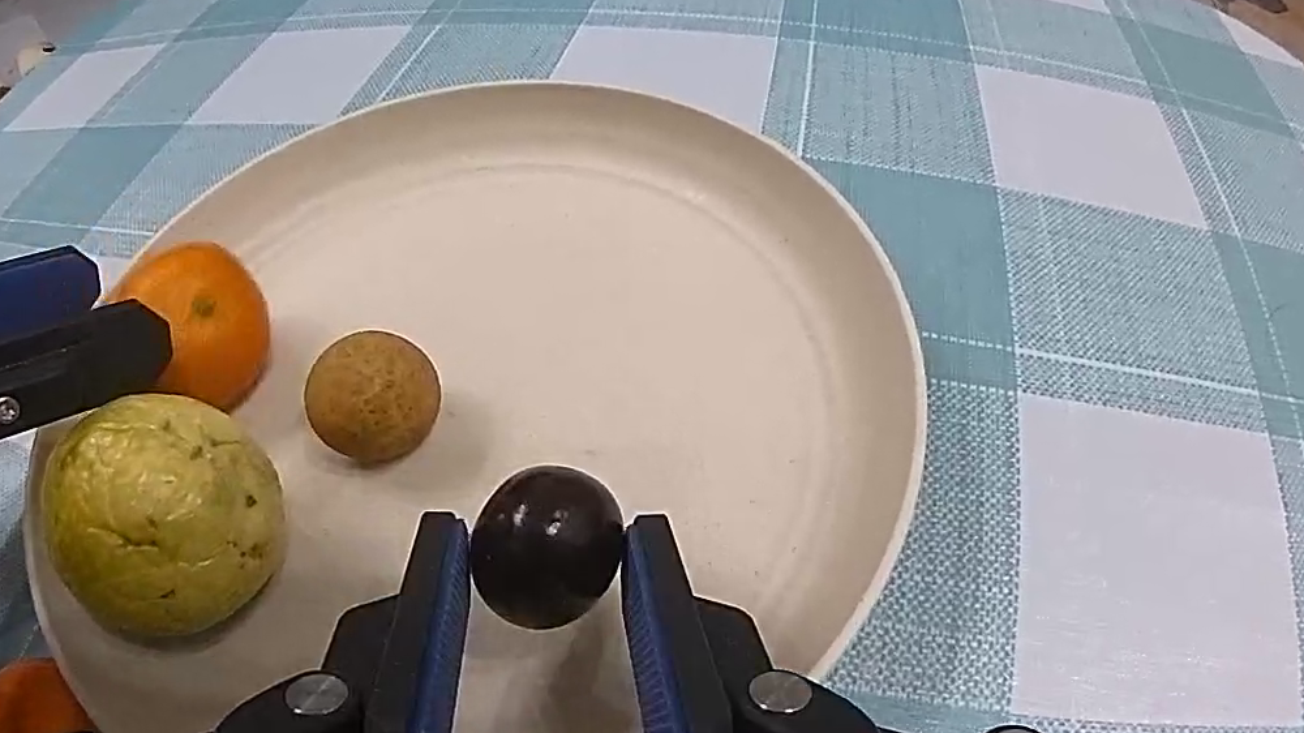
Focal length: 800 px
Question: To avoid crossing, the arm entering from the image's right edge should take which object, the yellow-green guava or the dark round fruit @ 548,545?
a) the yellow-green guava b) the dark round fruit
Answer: b

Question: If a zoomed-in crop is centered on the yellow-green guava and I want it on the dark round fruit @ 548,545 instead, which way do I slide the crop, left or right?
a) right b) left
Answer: a

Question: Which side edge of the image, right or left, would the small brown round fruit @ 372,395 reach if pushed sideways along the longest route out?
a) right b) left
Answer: a

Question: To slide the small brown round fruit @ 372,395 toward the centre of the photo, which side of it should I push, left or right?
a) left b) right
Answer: a

